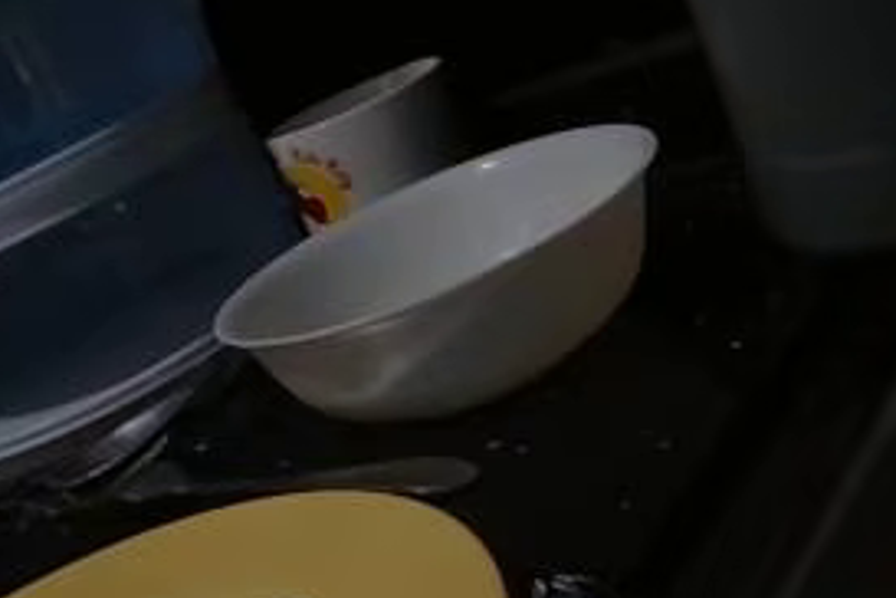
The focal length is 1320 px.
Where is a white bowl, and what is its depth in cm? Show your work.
Location: (438, 300)
Edges: (280, 384), (642, 191)
Size in the image = √((642 − 280)² + (384 − 191)²) = 410 px
Real size ≈ 12.5 cm
Distance = focal length × real size ÷ size in the image = 1320 × 12.5 ÷ 410 = 40.2 cm
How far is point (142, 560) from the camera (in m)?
0.375
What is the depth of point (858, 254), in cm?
40.0
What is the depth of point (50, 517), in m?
0.493
